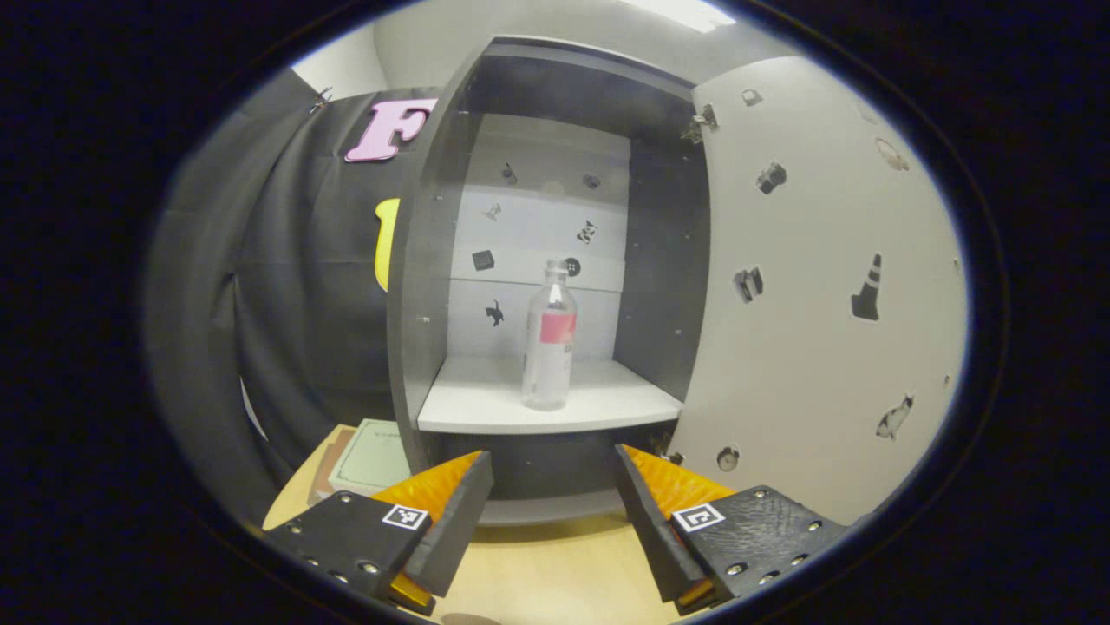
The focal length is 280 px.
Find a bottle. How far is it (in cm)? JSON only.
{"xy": [552, 306], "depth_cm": 31.6}
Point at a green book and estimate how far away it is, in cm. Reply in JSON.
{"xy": [371, 467], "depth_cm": 37.0}
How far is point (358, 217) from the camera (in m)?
0.573
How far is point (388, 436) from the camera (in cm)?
49.3
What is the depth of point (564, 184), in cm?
54.0
